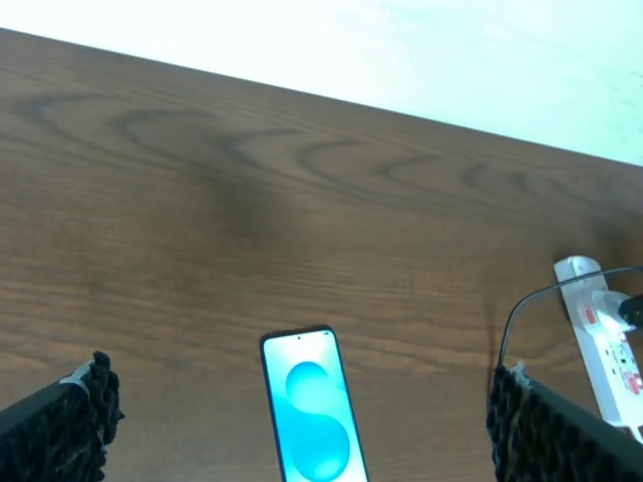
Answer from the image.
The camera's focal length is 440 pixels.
How far ahead along the tool axis is the phone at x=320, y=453 from the TCP (millimetres)? Reply in plain English.
Answer:
188 mm more.
Tell me the sideways distance I'd have to cover to line up with the phone. Use millimetres. Reply in plain English.
Answer:
Best guess: 12 mm to the right.
How much should the hand move up or down, in its own frame, to line up with the phone (millimetres)? Reply in plain English.
Answer:
261 mm down.
